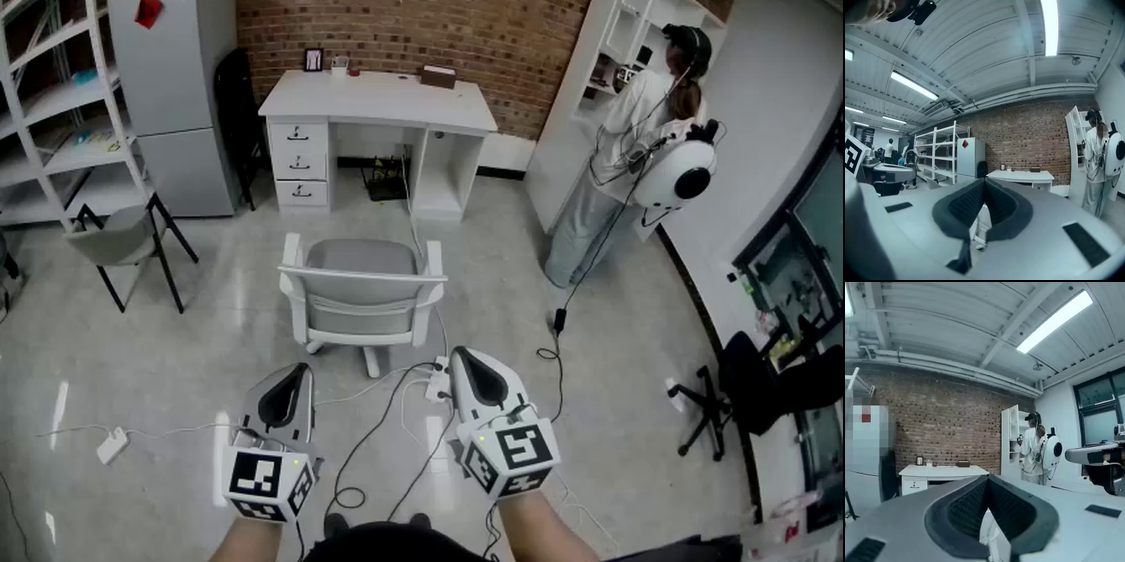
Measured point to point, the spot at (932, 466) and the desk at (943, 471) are 0.35 metres apart.
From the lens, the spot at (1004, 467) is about 2.08 metres away.
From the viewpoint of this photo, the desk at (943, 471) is 1.42 metres away.
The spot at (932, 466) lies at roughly 1.64 metres from the camera.
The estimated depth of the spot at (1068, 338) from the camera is 1.34 metres.
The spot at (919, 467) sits 1.47 metres from the camera.
